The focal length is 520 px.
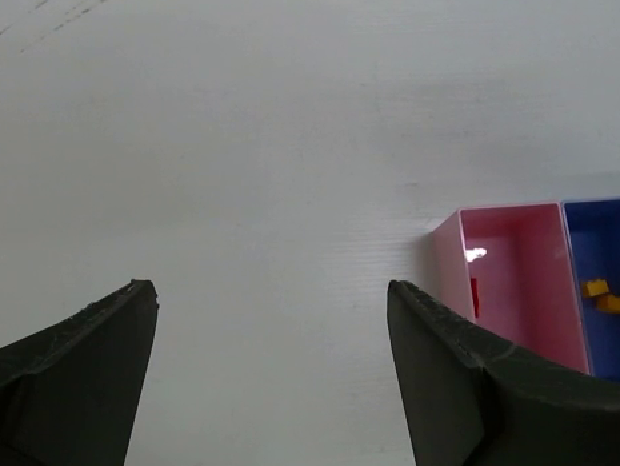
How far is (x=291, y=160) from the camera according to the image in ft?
1.467

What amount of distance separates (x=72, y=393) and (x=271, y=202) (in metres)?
0.350

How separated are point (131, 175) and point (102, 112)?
0.214 feet

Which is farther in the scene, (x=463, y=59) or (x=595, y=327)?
(x=463, y=59)

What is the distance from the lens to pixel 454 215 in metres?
0.380

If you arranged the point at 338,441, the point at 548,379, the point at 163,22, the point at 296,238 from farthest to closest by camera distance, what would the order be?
the point at 163,22
the point at 296,238
the point at 338,441
the point at 548,379

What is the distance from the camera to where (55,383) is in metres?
0.086

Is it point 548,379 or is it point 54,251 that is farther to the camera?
point 54,251

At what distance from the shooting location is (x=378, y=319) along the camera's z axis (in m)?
0.420

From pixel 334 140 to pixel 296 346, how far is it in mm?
176

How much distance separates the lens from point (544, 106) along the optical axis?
467mm

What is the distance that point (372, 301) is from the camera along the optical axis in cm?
42.4

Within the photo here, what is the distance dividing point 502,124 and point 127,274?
344mm

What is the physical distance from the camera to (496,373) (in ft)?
0.265

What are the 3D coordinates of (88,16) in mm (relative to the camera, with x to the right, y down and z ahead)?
(-204, -199, 470)

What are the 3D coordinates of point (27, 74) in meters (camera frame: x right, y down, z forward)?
(-0.254, -0.143, 0.455)

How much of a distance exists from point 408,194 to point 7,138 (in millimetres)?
351

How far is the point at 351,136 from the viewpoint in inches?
17.86

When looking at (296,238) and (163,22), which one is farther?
(163,22)

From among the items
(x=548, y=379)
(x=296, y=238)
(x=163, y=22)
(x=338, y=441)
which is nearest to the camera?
(x=548, y=379)

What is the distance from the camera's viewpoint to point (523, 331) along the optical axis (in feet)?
1.377

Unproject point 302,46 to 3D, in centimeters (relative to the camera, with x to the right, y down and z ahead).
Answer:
(-0.8, -16.8, 47.1)

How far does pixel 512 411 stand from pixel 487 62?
463 millimetres
